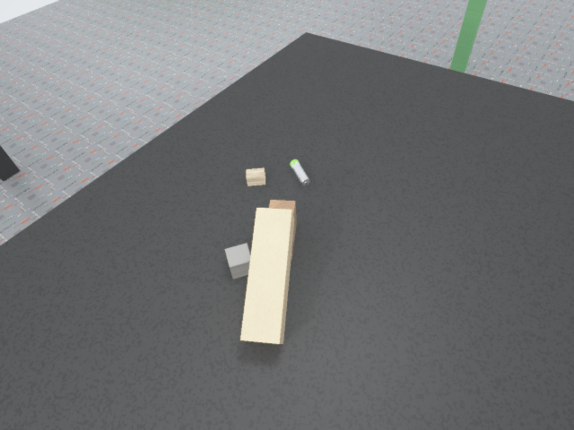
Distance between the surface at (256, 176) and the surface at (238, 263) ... 22.0 cm
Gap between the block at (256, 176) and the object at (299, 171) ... 5.7 cm
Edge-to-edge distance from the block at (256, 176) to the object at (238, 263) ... 17.3 cm
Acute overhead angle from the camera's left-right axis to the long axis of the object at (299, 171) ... 69°
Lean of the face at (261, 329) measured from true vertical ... 68°
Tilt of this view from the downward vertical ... 41°
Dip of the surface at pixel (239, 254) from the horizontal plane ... 0°
